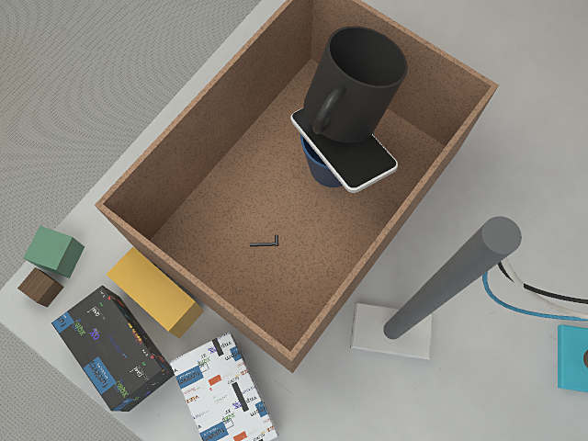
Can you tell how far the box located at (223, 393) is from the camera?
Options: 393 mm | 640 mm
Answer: 640 mm
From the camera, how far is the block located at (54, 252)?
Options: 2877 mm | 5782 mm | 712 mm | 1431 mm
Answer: 712 mm
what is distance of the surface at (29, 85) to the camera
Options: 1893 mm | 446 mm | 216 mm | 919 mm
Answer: 1893 mm
